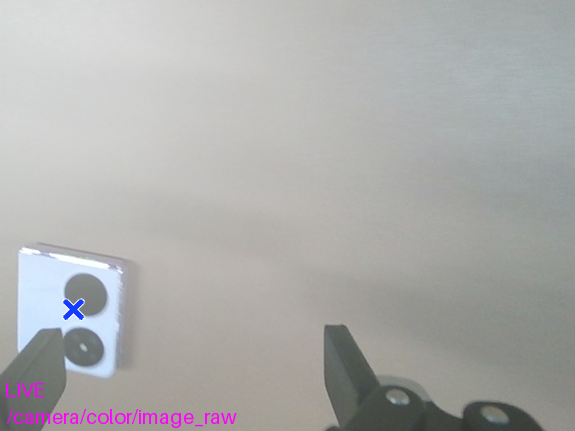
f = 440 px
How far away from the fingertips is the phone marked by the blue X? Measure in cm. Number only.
16.2

